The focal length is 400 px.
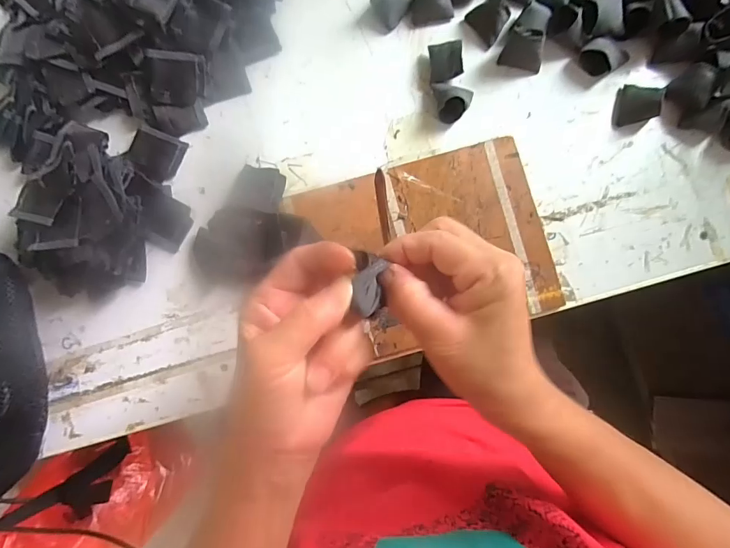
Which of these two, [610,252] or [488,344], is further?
[610,252]

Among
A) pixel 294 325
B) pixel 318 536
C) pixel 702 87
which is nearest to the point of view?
pixel 294 325

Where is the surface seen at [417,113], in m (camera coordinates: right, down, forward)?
(0.055, -0.168, 0.424)

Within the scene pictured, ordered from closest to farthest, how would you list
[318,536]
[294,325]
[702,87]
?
[294,325]
[318,536]
[702,87]

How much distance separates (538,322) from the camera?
1.192 metres

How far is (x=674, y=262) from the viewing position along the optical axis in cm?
39.6

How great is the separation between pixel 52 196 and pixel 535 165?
46.9 centimetres

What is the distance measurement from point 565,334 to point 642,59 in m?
0.857

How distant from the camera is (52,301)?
0.419 m

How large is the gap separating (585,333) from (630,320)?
0.487 ft

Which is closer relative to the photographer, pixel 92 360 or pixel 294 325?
pixel 294 325

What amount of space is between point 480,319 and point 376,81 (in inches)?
12.98

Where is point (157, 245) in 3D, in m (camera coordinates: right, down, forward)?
(-0.214, -0.029, 0.416)

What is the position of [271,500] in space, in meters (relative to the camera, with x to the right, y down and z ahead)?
(-0.050, 0.120, 0.215)

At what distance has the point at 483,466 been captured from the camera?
287mm

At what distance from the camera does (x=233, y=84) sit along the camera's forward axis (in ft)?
1.416

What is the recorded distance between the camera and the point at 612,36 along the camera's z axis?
410 millimetres

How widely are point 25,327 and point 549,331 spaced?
3.823ft

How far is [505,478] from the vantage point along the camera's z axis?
0.891 ft

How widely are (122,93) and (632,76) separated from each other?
1.728ft

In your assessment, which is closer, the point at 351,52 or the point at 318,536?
the point at 318,536

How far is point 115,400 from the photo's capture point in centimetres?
40.9

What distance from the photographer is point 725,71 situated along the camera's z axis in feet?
1.243
